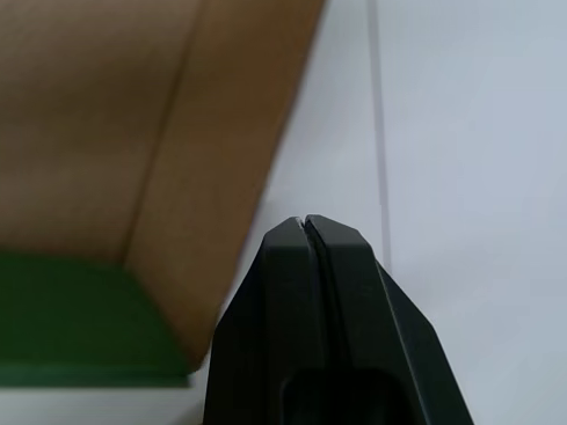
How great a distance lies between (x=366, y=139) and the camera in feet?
0.507

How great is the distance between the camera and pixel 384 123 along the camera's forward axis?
0.519 feet

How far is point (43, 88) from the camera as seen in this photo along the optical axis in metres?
0.100

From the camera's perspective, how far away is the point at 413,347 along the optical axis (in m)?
0.064

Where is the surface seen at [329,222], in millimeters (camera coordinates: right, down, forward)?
(8, 2, 82)

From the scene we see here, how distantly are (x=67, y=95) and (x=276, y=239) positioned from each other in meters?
0.064

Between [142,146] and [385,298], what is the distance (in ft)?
0.248

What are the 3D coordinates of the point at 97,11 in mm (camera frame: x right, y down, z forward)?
(-44, -48, 104)

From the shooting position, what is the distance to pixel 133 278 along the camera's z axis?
0.355ft

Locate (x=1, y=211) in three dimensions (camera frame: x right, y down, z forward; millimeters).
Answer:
(-63, 0, 100)

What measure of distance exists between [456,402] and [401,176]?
118 millimetres

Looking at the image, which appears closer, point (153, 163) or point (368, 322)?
point (368, 322)

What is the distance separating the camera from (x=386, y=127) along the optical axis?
160 mm

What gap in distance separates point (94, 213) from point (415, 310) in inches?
3.11

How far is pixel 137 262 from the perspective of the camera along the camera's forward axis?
11.0 cm

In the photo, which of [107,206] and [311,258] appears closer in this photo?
[311,258]

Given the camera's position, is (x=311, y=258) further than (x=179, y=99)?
No

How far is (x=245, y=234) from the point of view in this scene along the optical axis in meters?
0.086

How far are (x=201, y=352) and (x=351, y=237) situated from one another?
3.3 cm

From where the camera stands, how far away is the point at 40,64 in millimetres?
99
